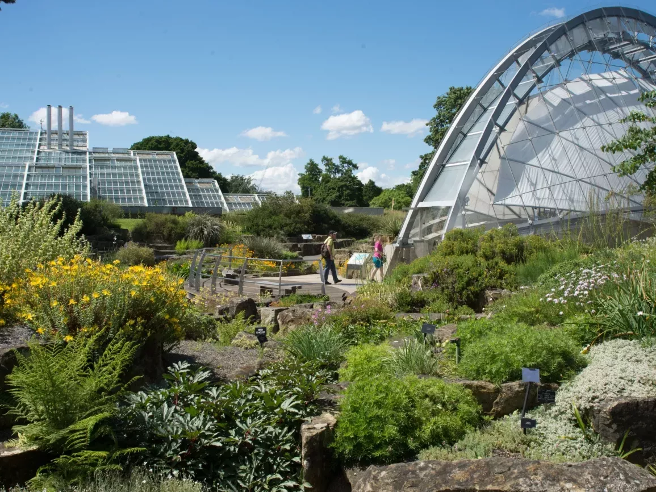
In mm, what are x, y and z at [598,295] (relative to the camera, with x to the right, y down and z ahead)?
(2988, 550, 6448)

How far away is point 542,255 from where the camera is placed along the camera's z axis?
1017 cm

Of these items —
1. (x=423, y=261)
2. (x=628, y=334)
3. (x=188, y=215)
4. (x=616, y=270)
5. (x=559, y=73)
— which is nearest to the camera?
(x=628, y=334)

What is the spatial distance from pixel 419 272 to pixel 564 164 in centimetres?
983

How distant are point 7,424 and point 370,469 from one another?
2.94 m

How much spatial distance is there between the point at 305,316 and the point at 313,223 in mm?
24028

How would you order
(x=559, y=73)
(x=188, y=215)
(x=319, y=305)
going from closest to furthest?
(x=319, y=305) → (x=559, y=73) → (x=188, y=215)

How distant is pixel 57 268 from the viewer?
623 cm

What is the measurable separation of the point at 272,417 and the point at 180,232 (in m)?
26.1

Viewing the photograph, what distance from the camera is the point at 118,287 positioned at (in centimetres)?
573

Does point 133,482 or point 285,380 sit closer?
point 133,482

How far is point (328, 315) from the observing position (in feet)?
28.5

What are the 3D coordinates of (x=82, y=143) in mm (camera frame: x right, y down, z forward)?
(-22256, -9300, 53656)

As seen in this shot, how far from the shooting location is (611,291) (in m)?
6.19

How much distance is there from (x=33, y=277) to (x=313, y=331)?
125 inches

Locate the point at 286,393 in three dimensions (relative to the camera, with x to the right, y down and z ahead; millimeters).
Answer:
(-347, 1243, 4939)

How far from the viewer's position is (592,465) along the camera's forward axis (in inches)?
144

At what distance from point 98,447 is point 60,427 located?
32 centimetres

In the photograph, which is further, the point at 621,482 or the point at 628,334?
the point at 628,334

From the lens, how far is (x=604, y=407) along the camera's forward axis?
4352 mm

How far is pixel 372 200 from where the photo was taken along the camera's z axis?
67493mm

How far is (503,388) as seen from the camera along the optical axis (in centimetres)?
499

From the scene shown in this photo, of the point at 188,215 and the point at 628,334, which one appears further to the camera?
the point at 188,215
